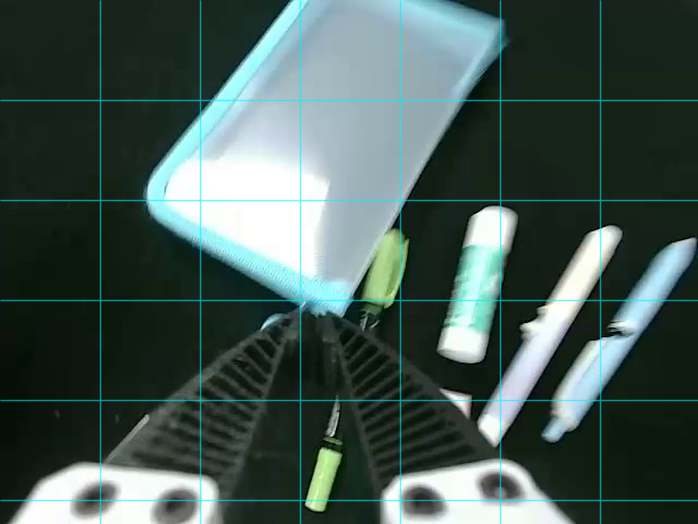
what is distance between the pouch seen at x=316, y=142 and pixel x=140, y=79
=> 4.5in.
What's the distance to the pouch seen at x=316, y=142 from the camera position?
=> 11.6in.
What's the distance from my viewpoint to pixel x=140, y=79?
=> 11.9in.
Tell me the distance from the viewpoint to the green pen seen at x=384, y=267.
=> 10.3in.
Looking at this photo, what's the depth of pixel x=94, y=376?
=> 9.5in.
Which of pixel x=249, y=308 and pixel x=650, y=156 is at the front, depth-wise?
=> Pixel x=249, y=308.
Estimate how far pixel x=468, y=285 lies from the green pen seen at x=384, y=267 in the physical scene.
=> 1.8in.
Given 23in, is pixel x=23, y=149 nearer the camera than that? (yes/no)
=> Yes.
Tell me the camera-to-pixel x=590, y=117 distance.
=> 12.5in.
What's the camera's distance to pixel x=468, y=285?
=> 10.3in.
